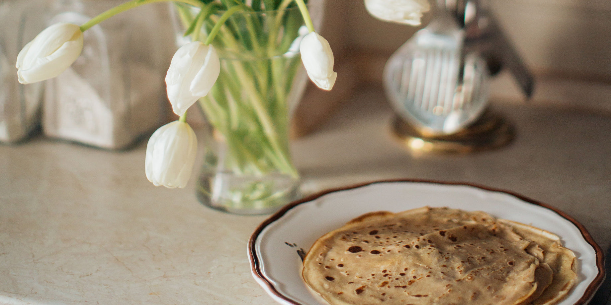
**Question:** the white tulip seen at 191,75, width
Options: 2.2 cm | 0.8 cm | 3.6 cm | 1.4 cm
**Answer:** 3.6 cm

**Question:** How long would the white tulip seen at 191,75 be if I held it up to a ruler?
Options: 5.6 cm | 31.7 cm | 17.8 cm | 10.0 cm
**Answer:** 5.6 cm

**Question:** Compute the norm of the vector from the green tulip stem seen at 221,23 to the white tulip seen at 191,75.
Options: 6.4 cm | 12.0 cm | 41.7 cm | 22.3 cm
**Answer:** 6.4 cm

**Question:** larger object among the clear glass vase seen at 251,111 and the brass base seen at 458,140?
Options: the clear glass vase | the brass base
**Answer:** the clear glass vase

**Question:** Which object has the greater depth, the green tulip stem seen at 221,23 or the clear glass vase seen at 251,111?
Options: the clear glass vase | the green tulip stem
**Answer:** the clear glass vase

